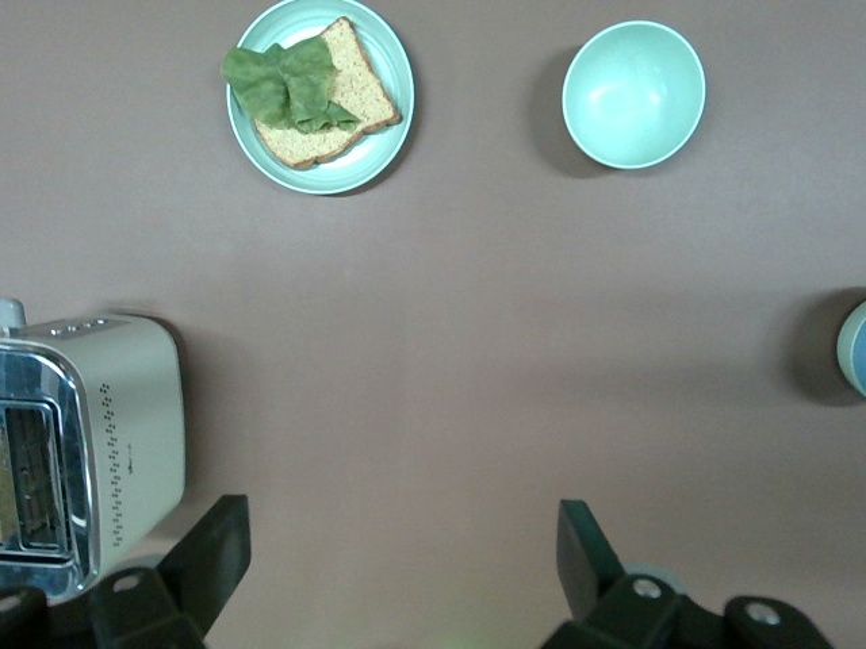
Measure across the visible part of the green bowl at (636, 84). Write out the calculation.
Real span: about 13.1 cm
Opposite edges: (563, 94), (704, 94)
Apparent span = 704 - 563 = 141 px
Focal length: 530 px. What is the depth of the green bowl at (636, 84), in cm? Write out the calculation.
Depth = focal length * real span / apparent span = 530 * 13.1 / 141 = 49.2 cm
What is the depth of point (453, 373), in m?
0.613
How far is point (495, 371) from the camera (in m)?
0.609
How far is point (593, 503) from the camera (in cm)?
63.0
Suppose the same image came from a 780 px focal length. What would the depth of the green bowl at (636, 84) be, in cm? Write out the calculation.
Depth = focal length * real span / apparent span = 780 * 13.1 / 141 = 72.5 cm
